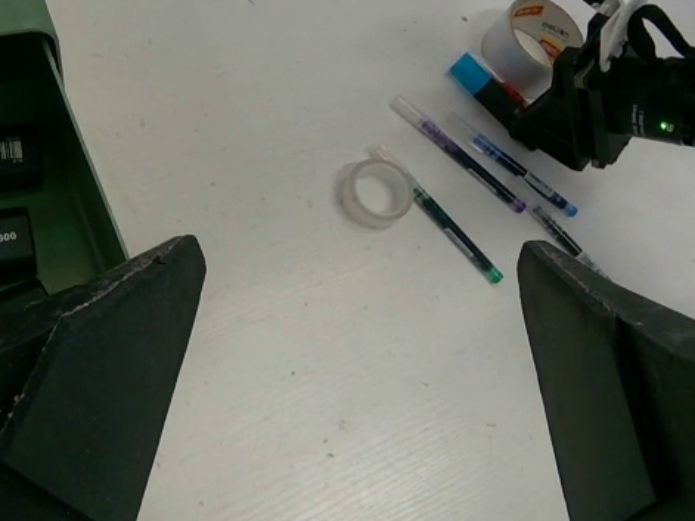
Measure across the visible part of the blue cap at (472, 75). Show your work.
Actual size ~ 3.1 cm
Edges: (458, 61), (483, 86)
Size in the image = sqrt((483 - 458)**2 + (86 - 61)**2) = 35 px
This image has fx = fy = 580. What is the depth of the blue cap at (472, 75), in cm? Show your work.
Distance from the camera = focal length * actual size / size in the image = 580 * 3.1 / 35 = 51.4 cm
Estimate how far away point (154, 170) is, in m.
0.387
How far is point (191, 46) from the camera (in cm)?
43.1
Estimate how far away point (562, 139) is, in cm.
46.3
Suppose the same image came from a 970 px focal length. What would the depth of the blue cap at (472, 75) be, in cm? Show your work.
Distance from the camera = focal length * actual size / size in the image = 970 * 3.1 / 35 = 85.9 cm
